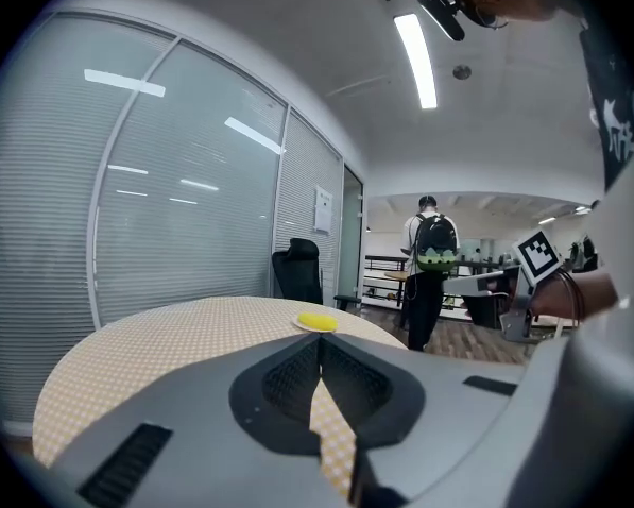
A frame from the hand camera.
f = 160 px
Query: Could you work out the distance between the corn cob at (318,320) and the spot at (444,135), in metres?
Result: 3.517 m
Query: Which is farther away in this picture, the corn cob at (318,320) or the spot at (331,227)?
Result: the spot at (331,227)
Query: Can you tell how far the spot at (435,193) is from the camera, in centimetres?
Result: 228.2 cm
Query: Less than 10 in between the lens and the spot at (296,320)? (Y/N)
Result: N
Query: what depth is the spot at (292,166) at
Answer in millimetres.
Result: 1331 mm
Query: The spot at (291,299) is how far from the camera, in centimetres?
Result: 111.4 cm
